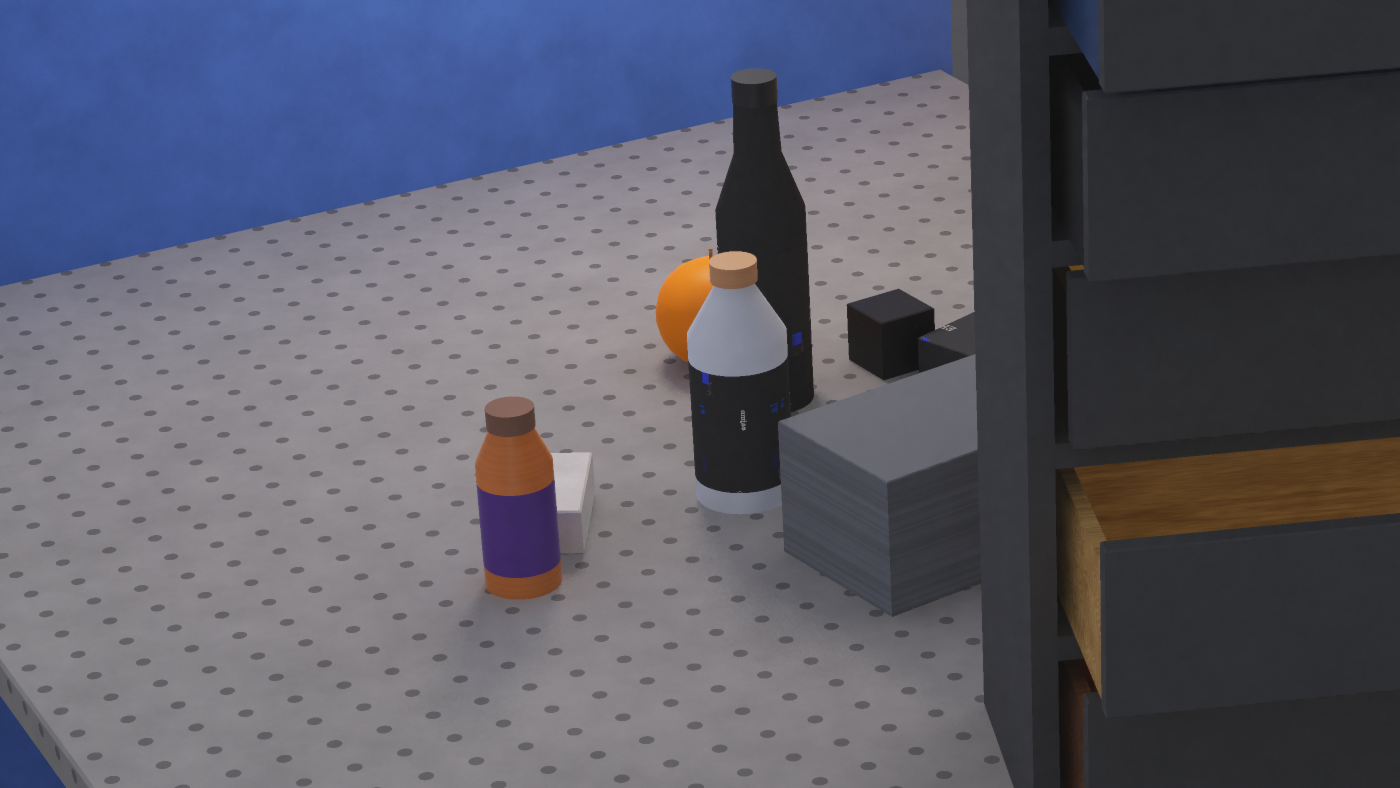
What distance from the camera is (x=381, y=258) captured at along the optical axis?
9.076 feet

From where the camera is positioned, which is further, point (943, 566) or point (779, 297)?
point (779, 297)

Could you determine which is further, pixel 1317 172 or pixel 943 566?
pixel 943 566

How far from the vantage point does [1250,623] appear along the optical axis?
182.0cm

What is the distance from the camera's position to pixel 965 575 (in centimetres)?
223.2

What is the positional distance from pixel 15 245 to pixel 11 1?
18.8cm

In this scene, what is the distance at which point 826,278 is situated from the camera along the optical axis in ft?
8.81

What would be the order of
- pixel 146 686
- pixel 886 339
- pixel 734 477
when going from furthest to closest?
pixel 886 339
pixel 734 477
pixel 146 686

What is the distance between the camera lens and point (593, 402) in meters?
2.51

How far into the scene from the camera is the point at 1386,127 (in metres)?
1.75

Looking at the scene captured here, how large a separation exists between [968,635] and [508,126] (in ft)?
2.83

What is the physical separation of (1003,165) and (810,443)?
40.7 centimetres

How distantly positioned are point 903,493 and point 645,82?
844mm

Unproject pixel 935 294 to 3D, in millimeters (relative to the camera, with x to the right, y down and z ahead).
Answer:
(169, -71, 2648)

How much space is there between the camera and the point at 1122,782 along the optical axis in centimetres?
190.6

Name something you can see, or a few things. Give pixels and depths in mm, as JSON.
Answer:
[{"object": "bottle", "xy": [517, 504], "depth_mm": 2229}]

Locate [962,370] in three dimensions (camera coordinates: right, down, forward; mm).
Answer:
(164, -15, 2309)

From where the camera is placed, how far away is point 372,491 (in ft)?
7.89
